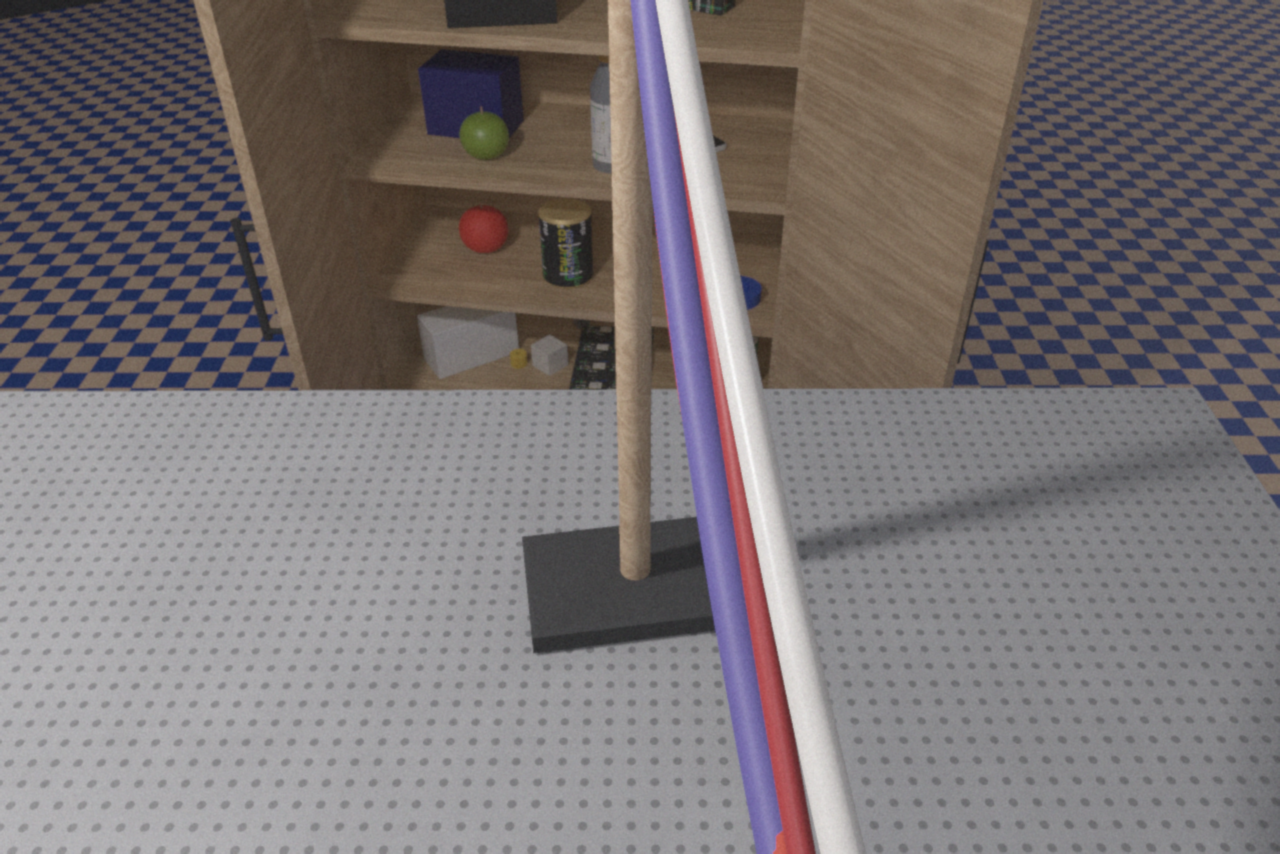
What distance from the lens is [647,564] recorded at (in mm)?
494

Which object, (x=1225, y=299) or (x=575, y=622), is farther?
(x=1225, y=299)

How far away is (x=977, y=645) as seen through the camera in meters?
0.485

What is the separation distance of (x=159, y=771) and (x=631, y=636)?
20.9cm

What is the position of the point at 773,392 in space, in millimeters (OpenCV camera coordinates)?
(82, -21, 634)

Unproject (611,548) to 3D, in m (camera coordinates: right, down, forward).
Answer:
(-0.014, 0.060, 0.513)

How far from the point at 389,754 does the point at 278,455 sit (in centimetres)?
21.8

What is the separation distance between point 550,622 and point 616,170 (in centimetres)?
21.6

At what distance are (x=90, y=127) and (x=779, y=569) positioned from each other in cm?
267.8

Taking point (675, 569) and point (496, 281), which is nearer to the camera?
point (675, 569)

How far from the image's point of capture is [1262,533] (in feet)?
1.774

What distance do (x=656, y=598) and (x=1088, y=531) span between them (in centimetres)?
23.5

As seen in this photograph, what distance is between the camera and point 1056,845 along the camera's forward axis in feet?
1.341

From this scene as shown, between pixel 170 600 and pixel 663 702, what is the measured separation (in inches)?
9.78

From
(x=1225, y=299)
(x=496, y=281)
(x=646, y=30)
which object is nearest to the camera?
(x=646, y=30)

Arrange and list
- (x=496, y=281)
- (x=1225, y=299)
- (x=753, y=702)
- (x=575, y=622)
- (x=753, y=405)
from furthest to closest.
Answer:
(x=1225, y=299) → (x=496, y=281) → (x=575, y=622) → (x=753, y=702) → (x=753, y=405)

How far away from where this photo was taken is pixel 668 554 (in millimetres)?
510

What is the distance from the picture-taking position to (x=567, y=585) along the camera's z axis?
0.494 m

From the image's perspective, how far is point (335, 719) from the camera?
455mm

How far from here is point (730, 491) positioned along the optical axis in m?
0.239

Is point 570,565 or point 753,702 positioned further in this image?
point 570,565

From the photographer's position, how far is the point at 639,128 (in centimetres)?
35.2

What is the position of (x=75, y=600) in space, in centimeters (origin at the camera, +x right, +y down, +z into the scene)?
(-27.7, 8.5, 50.8)
